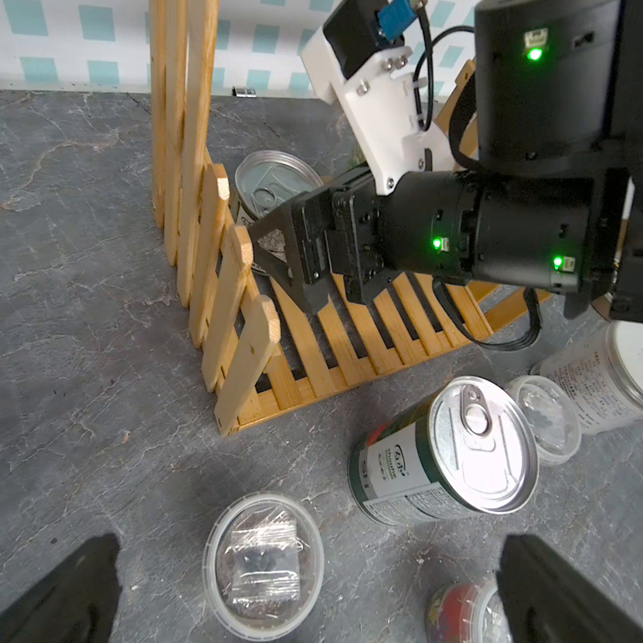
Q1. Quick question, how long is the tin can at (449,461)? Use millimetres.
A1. 129

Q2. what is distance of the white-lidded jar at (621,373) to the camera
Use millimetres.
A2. 337

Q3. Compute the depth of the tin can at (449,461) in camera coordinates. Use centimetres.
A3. 22.4

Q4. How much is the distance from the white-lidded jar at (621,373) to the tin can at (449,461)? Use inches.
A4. 8.6

